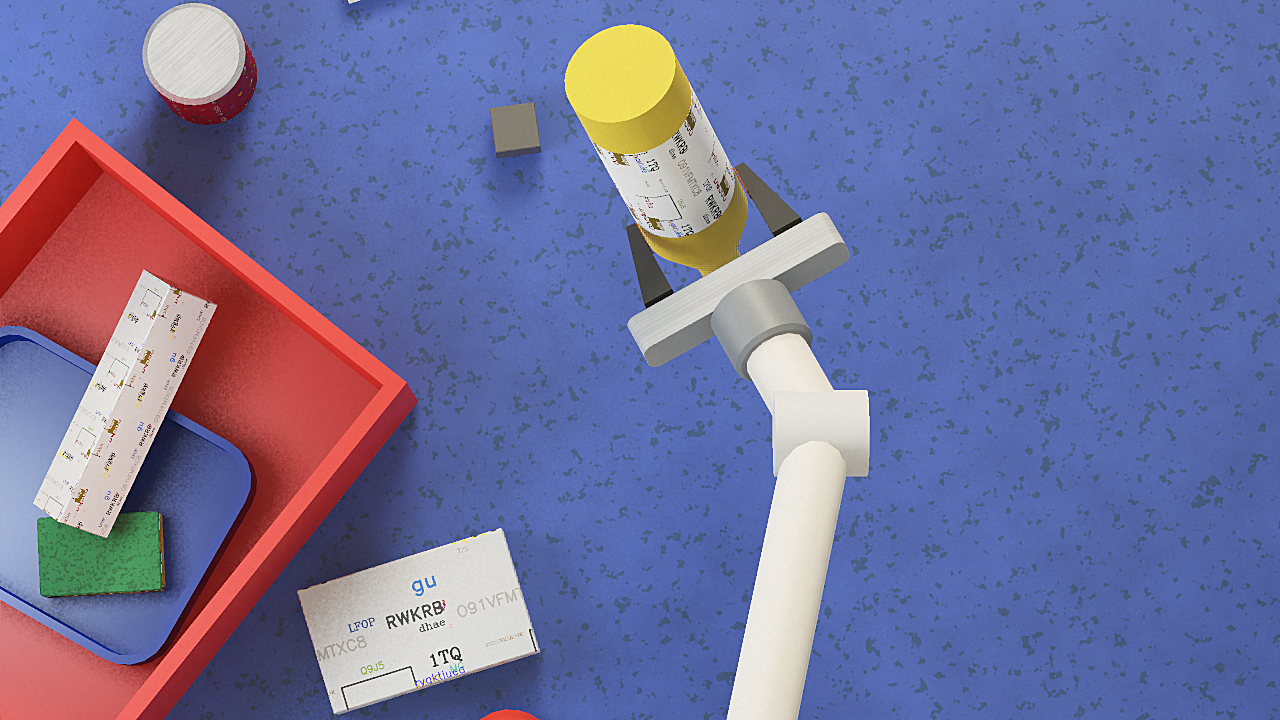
> How far from the camera would you say the box located at (x=125, y=404) is (meters)?
3.16
> How far from the camera would you say the cube located at (x=515, y=130) is (meters)?
3.24
> How far from the camera would you say the spot at pixel (x=1110, y=340) is (meters)?
3.26
> How far from the camera would you say the can located at (x=200, y=63) is (meters)?
3.17
> How far from the camera would you say the spot at pixel (x=938, y=73) is (meters)?
3.28
> How far from the camera would you say the spot at pixel (x=384, y=618) is (meters)?
3.19
> camera to the spot at pixel (x=188, y=26) distance pls
Report lengths in meters.
3.17
